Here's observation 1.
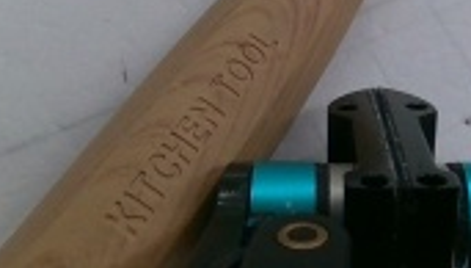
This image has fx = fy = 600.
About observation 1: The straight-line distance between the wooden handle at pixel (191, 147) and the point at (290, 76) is 2 cm.
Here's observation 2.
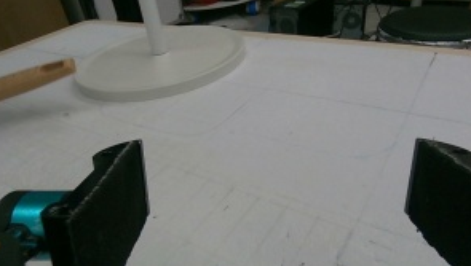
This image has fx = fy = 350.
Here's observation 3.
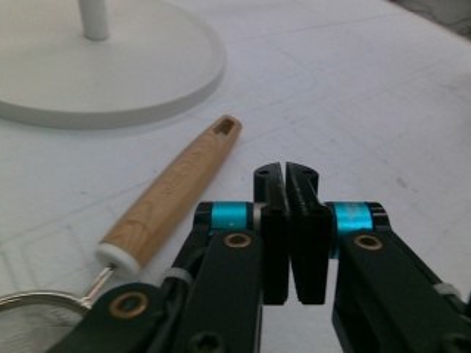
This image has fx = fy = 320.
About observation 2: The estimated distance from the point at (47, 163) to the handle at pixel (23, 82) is 10 cm.
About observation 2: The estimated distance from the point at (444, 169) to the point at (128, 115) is 29 cm.
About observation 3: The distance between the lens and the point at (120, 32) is 27 cm.
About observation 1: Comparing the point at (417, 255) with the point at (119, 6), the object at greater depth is the point at (119, 6).
